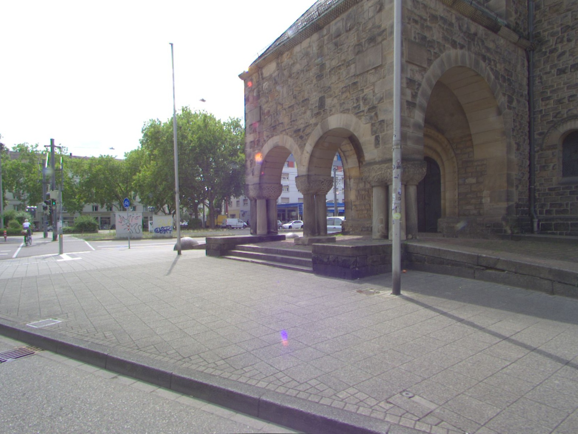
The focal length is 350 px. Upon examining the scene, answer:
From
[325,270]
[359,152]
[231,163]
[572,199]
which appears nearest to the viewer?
[325,270]

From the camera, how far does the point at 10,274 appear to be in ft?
30.6

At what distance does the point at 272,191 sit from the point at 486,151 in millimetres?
7274

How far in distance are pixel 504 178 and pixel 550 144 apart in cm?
213

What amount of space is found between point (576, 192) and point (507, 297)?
8.27 m

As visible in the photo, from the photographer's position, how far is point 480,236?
12.2 m

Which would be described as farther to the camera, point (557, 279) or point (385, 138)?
point (385, 138)

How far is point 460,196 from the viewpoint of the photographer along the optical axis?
41.9ft

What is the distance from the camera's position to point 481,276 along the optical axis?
6.85 metres

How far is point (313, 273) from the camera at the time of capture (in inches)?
321

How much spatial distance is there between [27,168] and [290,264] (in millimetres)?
85674

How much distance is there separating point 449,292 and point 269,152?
26.6ft

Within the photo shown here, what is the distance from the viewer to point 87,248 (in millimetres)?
20825

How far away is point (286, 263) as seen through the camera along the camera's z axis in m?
9.39

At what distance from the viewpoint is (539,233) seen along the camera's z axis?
1226 centimetres

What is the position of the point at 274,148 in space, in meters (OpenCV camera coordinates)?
(-0.55, -2.29, 12.45)

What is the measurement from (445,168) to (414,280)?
7.61 m

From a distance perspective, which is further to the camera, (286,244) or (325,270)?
(286,244)

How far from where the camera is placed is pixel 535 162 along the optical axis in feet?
40.7

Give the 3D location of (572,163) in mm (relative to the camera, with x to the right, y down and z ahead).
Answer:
(9098, -1654, 12058)

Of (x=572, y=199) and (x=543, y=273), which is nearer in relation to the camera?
(x=543, y=273)

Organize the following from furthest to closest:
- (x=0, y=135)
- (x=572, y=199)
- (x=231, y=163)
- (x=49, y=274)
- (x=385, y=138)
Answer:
1. (x=0, y=135)
2. (x=231, y=163)
3. (x=572, y=199)
4. (x=49, y=274)
5. (x=385, y=138)

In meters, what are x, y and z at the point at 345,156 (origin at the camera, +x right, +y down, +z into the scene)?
(2.59, -2.68, 16.78)
